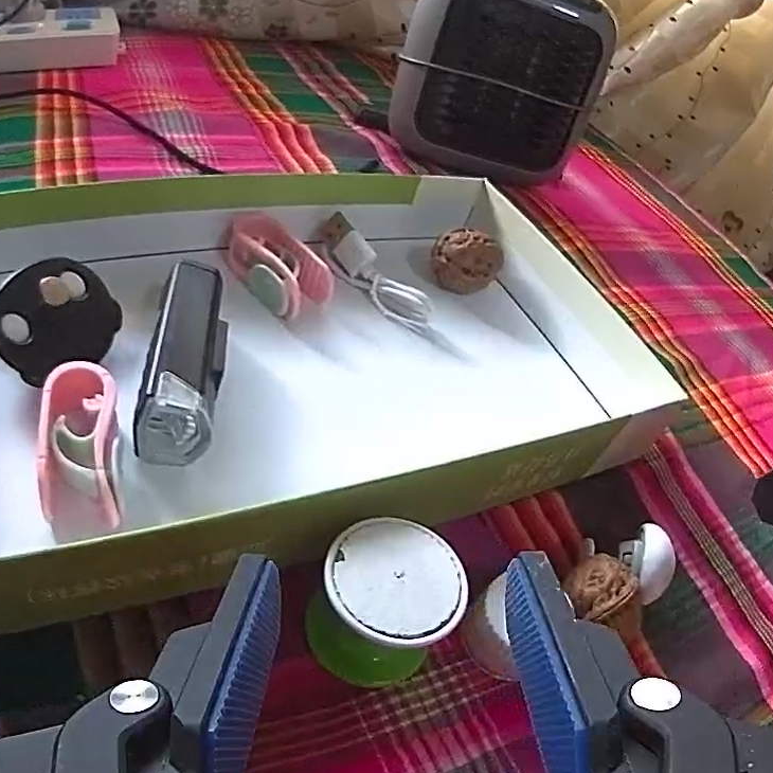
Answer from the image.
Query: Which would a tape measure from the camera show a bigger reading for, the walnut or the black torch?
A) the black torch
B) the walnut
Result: B
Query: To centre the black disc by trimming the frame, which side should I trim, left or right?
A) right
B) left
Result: A
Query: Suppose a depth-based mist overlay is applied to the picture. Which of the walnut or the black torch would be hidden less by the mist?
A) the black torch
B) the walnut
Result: A
